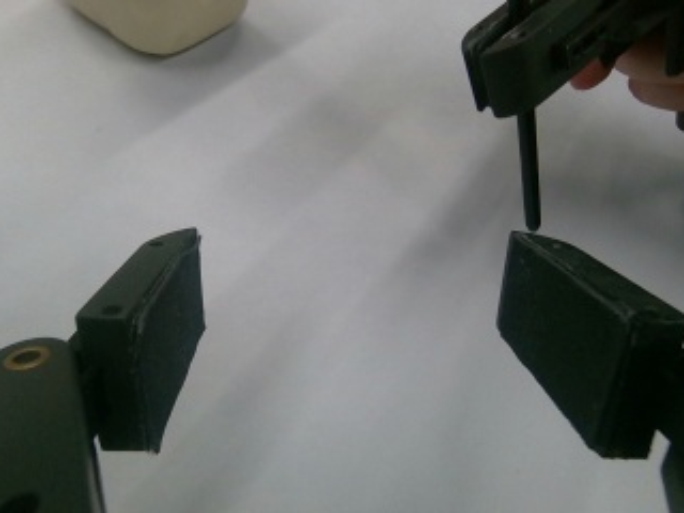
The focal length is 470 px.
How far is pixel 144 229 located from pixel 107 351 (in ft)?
0.41

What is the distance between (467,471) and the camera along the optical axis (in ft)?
0.57

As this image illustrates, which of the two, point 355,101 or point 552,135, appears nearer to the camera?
point 355,101

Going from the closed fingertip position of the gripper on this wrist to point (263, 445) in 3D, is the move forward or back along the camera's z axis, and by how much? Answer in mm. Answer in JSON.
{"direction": "forward", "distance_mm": 42}

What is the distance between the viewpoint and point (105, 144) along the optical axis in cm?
19.3

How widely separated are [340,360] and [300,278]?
37 millimetres

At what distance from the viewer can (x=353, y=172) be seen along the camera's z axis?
0.23 meters

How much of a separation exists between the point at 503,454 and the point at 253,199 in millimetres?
144

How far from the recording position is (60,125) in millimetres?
191

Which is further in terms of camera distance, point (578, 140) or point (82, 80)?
point (578, 140)

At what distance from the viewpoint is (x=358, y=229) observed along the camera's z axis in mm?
212

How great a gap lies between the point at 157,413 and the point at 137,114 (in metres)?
0.17

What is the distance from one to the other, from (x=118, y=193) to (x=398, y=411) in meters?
0.14

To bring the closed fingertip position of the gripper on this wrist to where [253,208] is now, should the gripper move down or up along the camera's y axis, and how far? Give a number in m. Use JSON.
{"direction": "up", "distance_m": 0.023}

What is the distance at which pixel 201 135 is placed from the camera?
0.21m

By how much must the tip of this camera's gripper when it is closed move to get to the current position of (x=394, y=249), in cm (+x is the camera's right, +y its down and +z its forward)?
(2.2, -0.5, 10.2)

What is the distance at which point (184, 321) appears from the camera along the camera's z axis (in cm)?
8.9

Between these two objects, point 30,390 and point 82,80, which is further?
point 82,80

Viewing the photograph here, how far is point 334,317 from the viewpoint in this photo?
18.7 cm

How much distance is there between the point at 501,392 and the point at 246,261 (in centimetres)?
11.6

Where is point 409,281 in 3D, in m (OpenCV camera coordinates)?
(0.029, 0.011, 0.208)

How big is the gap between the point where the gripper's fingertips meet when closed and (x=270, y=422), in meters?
0.08

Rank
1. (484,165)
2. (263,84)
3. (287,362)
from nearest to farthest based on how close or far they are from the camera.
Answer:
(287,362) → (263,84) → (484,165)

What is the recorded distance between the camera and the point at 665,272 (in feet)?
0.86

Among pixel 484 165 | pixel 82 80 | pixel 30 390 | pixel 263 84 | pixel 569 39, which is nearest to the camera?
pixel 30 390

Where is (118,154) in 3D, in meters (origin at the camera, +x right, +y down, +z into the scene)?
(-0.096, -0.044, 0.192)

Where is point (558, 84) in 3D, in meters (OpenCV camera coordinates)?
(0.065, -0.052, 0.145)
